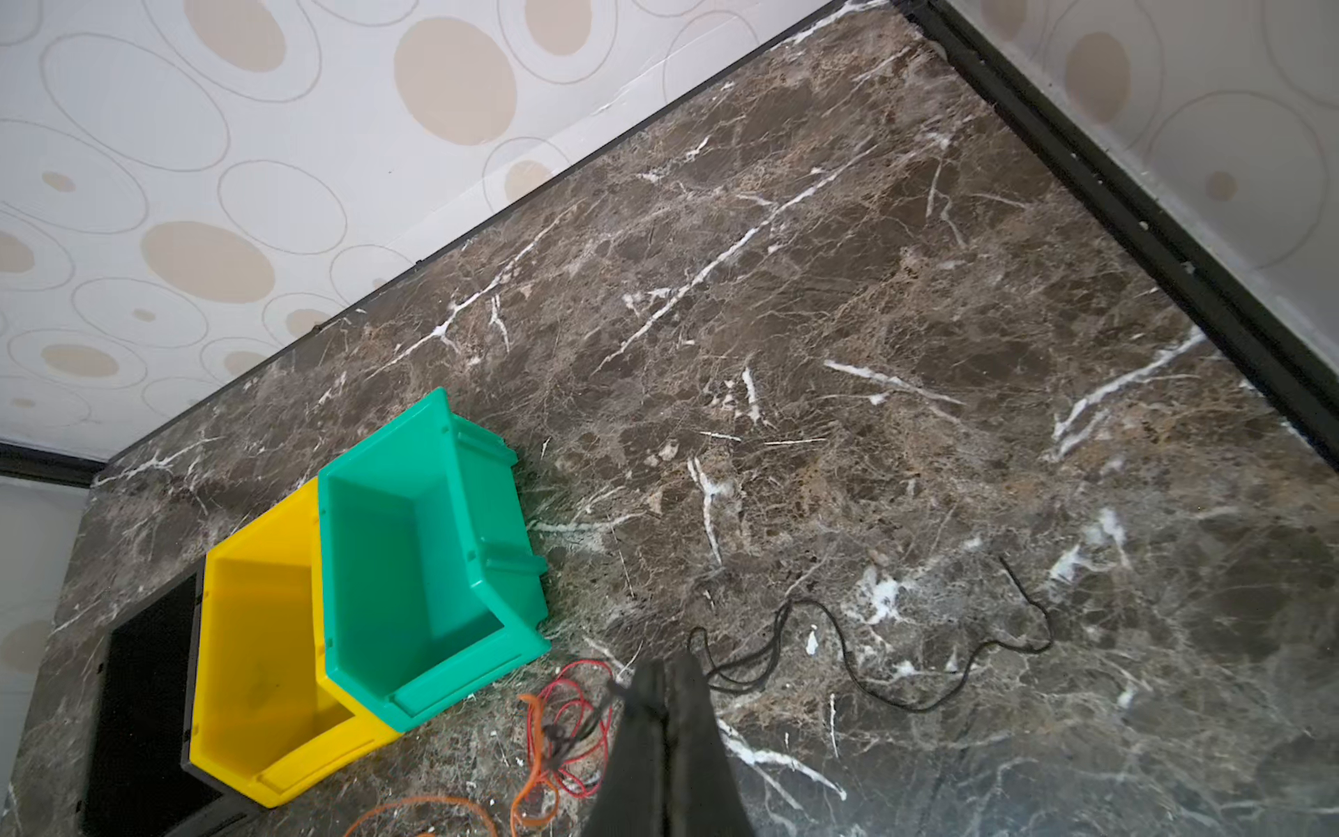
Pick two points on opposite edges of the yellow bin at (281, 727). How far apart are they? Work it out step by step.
Actual size ≈ 18.2 cm
Edge pixels: (226, 540), (307, 788)
Size in pixels = √((307 - 226)² + (788 - 540)²) = 261 px
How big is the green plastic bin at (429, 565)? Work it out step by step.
Actual size ≈ 18.5 cm
Edge pixels: (353, 447), (487, 683)
Size in pixels = √((487 - 353)² + (683 - 447)²) = 271 px
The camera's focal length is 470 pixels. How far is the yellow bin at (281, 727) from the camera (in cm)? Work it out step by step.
Depth = focal length · actual size / size in pixels = 470 · 18.2 / 261 = 32.8 cm
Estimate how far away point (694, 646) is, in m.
0.292
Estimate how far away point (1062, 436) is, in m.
0.258
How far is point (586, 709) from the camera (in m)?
0.303
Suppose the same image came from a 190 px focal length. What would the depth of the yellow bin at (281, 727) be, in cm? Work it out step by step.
Depth = focal length · actual size / size in pixels = 190 · 18.2 / 261 = 13.2 cm
